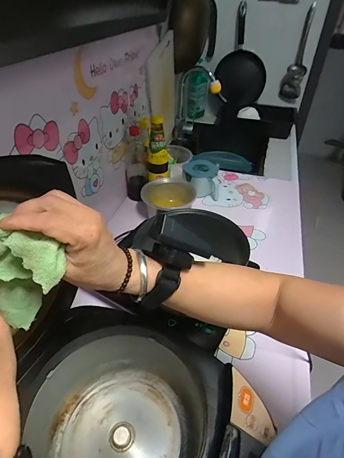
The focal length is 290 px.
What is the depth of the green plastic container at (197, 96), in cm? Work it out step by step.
Edges: (199, 71), (197, 119)
Real size ~ 22.7 cm
Size in the image = sqrt((199 - 197)**2 + (119 - 71)**2) = 48 px
Distance from the camera = focal length * real size / size in the image = 290 * 22.7 / 48 = 137.1 cm
